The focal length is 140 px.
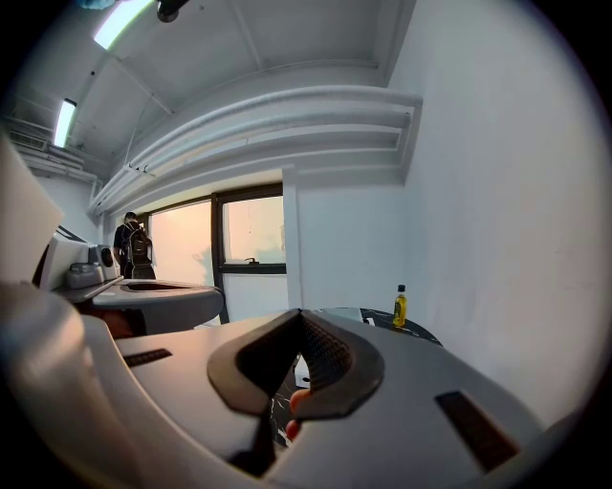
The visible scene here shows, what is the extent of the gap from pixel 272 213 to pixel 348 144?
101.9cm

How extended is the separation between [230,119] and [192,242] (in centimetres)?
159.5

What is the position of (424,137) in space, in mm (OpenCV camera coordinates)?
(802, -700, 674)

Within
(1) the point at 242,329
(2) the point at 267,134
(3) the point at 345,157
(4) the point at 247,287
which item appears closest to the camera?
(1) the point at 242,329

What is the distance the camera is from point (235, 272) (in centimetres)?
155.2

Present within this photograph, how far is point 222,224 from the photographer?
1.61m

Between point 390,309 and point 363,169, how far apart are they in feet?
4.07

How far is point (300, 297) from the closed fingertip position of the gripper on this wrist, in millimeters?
1135

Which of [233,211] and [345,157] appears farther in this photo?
[233,211]

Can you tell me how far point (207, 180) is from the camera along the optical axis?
128.3 cm

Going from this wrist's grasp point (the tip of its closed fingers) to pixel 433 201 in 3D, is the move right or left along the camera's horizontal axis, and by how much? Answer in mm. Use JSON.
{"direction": "right", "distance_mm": 835}

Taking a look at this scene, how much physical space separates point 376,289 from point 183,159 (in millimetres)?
2155

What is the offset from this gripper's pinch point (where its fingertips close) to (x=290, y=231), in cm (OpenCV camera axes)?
(-10.9, -13.2, 106.4)

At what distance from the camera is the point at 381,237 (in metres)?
1.10

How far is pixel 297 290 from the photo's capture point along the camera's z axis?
45.79 inches

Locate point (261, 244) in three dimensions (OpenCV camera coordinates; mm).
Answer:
(-473, 30, 1557)

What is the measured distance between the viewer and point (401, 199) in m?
1.07

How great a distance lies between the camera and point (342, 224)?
1.15 m

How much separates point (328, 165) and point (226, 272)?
1.58 meters

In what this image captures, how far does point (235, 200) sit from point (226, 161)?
433mm

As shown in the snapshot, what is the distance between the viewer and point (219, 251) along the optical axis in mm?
1581

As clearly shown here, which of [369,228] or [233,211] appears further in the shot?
[233,211]

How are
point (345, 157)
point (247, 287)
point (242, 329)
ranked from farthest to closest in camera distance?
point (247, 287), point (345, 157), point (242, 329)

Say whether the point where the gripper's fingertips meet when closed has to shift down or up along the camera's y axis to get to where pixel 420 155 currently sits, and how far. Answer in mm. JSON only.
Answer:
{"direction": "up", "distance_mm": 663}

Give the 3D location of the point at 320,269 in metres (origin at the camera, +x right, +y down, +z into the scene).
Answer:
(0.135, 0.235, 1.170)

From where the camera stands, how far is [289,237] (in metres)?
1.17
